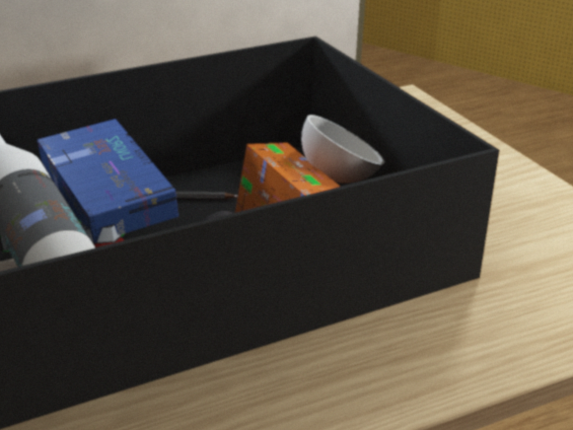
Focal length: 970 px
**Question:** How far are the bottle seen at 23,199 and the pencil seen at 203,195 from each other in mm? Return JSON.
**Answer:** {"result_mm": 340}

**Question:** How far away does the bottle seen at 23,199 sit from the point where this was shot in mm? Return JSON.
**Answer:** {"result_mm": 991}

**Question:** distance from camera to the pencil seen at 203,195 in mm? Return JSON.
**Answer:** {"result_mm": 1290}

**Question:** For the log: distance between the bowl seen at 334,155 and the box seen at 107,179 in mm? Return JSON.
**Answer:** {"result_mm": 269}

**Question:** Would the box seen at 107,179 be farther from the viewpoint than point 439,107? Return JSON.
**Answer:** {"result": false}

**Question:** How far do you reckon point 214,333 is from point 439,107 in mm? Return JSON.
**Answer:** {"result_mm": 741}

